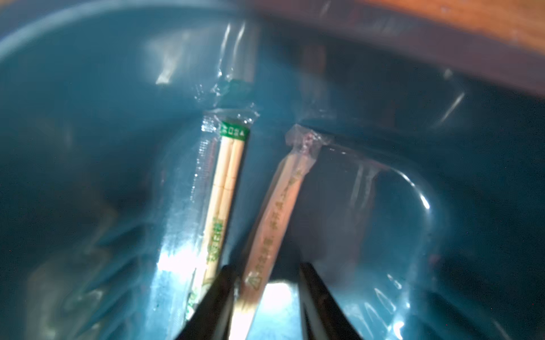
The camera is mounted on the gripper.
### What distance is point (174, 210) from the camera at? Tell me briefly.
Somewhere near 3.6 inches.

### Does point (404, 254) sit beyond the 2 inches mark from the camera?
Yes.

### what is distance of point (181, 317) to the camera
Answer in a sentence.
It's 3.9 inches away.

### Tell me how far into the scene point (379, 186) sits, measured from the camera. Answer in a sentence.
It's 3.6 inches away.

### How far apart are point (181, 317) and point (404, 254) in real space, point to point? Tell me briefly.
Straight line: 4.7 inches.

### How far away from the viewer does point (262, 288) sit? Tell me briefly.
Roughly 3.5 inches.

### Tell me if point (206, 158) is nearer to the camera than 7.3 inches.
Yes.

